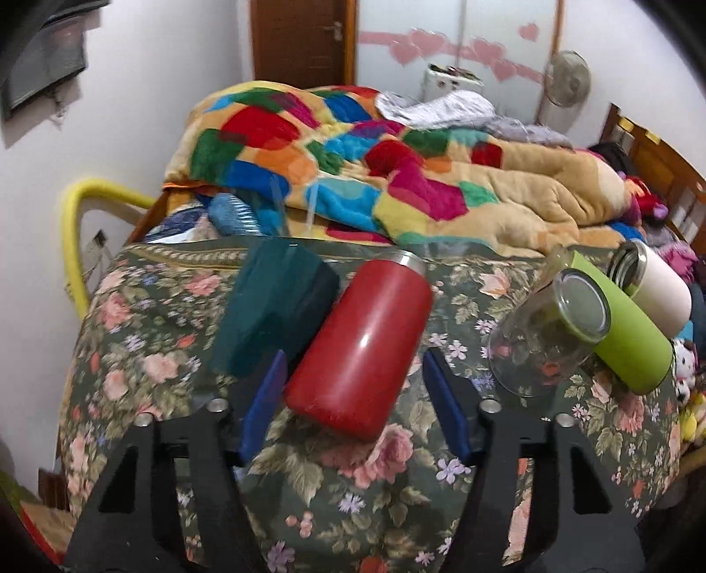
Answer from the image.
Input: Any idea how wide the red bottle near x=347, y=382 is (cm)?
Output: 5.5 cm
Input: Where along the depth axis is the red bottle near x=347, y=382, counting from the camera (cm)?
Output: 12.9 cm
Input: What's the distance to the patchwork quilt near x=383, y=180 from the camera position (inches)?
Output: 18.7 in
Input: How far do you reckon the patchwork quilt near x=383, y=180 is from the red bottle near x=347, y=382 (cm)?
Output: 42.5 cm
